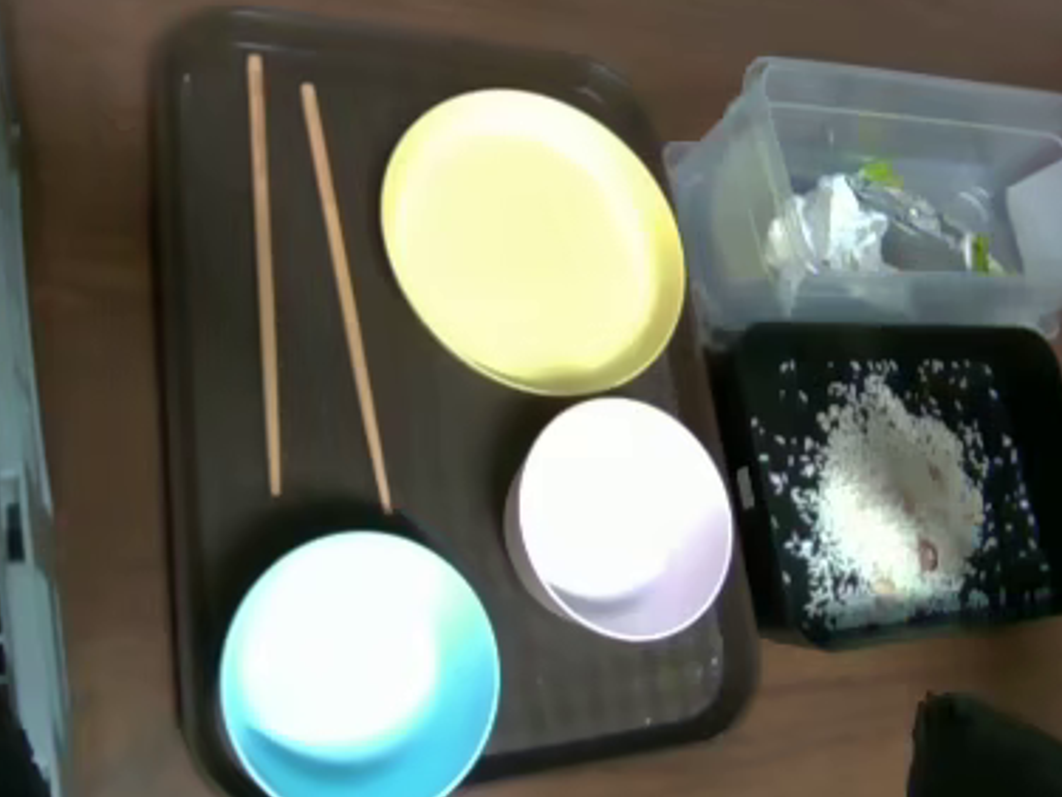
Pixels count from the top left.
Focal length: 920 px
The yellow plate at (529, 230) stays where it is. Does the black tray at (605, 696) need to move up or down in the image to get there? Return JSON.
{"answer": "up"}
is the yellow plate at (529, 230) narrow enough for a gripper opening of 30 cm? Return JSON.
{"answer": true}
